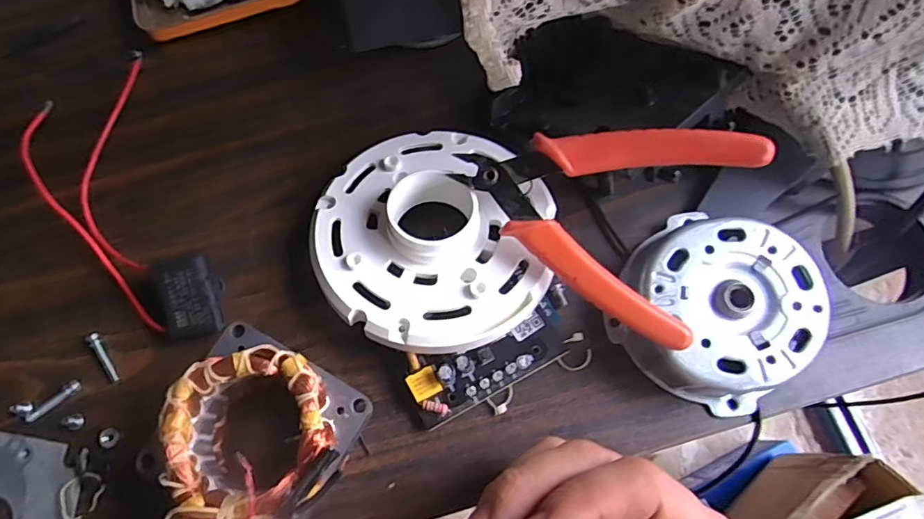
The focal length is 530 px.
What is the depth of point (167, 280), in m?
0.254
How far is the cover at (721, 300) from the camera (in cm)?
23.9
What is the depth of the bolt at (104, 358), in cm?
25.4
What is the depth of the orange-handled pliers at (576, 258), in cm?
22.4
